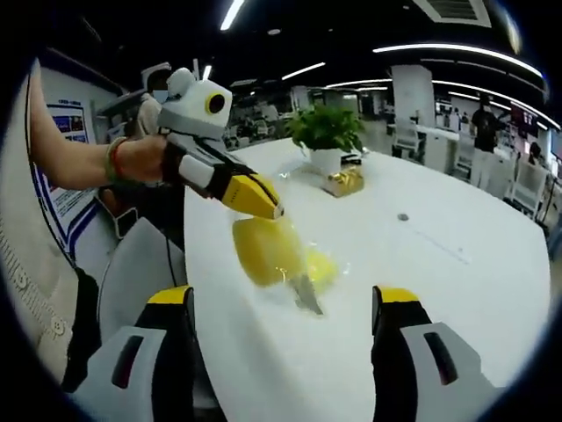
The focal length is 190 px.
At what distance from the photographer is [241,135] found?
17.257 ft

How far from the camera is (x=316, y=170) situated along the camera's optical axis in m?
0.86

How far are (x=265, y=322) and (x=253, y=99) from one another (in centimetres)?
610.7

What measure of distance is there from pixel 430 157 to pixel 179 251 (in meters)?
3.33

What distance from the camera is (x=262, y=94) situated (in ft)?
16.69

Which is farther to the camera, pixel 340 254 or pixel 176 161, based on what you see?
pixel 340 254

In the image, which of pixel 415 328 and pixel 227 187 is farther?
pixel 227 187

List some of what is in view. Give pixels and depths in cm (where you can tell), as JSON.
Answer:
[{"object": "potted plant", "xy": [327, 134], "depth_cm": 70.3}, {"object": "white table", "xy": [457, 290]}, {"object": "yellow silicone block", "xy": [263, 251], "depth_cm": 16.3}]

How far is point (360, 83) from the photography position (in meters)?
4.32

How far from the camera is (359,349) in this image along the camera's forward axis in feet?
0.68

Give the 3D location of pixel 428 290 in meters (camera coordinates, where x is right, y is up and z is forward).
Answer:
(0.292, -0.164, 0.256)

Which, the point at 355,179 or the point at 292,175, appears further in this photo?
the point at 292,175

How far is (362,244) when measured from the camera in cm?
41.7

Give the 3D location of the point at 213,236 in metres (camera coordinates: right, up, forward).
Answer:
(-0.212, -0.086, 0.540)

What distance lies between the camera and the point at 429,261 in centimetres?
31.4

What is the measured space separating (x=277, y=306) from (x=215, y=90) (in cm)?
34.9

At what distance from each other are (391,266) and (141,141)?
483 mm

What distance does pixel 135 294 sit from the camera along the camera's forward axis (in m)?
0.25
